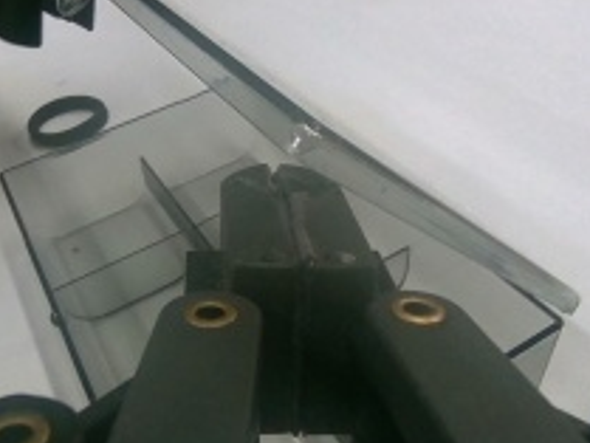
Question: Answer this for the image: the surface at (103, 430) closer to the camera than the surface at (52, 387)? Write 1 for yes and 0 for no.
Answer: 1

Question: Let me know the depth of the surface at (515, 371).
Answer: 68 mm

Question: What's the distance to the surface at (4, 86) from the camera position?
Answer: 392 mm

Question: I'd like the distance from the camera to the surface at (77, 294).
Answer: 247 mm

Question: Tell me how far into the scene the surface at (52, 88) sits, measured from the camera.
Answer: 384 mm

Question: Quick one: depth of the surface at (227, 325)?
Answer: 73 mm

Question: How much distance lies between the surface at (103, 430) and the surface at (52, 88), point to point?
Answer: 367 mm

